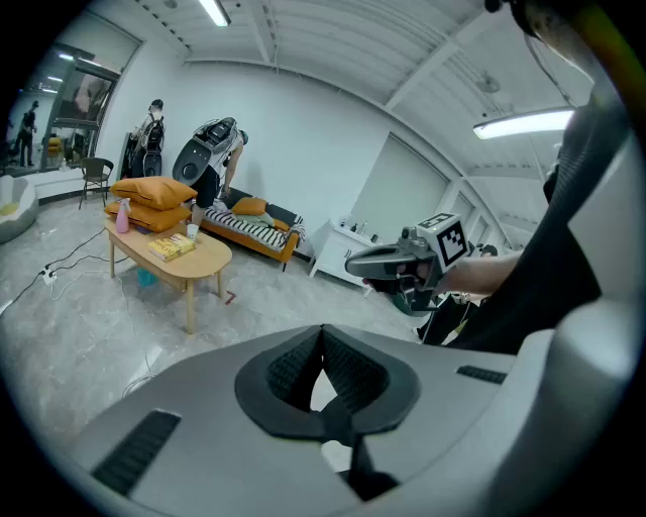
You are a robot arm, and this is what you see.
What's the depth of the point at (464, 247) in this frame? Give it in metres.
0.18 meters
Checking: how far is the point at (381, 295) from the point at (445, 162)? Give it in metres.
2.73 meters
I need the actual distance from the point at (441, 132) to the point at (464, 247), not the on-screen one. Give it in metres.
2.94 meters
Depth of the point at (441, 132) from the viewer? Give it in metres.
1.64 meters
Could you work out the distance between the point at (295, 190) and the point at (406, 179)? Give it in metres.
1.84 meters
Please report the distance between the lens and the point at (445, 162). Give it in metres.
2.03 meters
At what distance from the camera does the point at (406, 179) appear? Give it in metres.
2.22 meters
